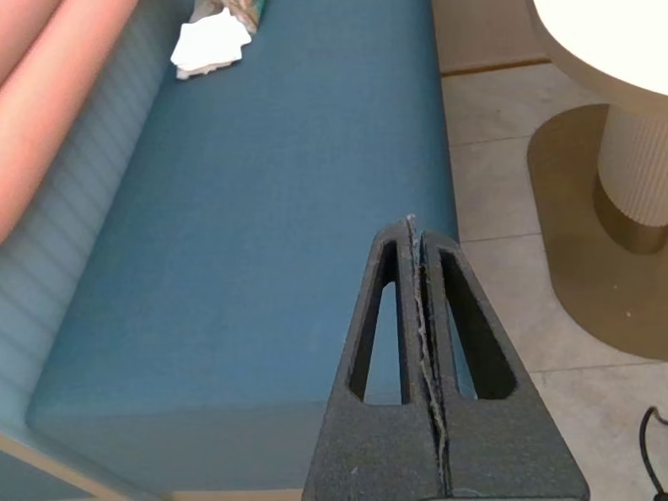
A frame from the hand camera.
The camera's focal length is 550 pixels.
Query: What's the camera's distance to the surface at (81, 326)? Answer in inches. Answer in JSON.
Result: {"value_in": 27.3}
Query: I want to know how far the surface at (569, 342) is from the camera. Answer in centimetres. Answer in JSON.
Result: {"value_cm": 98.8}
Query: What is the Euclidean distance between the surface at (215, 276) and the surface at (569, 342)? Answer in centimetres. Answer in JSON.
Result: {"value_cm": 66.8}
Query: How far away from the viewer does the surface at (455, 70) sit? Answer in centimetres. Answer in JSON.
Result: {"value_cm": 155.9}
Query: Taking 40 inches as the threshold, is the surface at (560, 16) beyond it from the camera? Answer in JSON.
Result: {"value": false}
